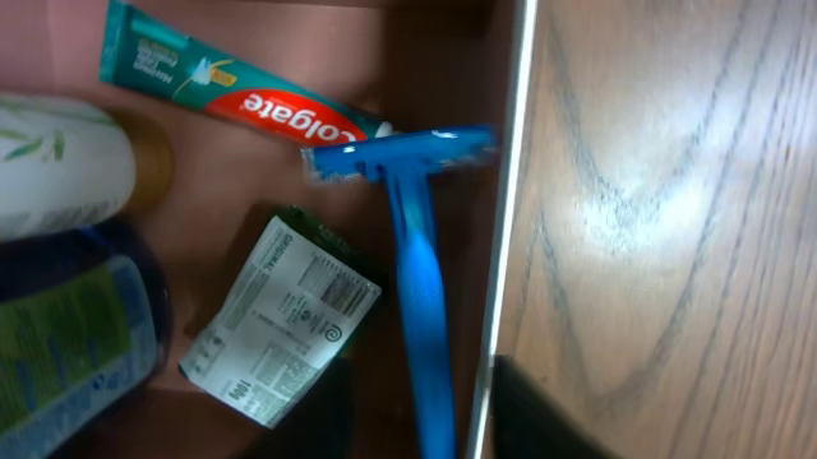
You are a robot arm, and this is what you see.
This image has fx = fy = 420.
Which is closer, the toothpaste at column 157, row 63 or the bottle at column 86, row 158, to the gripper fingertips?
The bottle.
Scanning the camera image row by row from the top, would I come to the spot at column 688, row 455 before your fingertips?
No.
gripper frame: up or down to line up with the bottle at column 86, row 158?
Up.
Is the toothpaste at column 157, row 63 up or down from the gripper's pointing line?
Up.
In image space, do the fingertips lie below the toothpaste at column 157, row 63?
Yes.
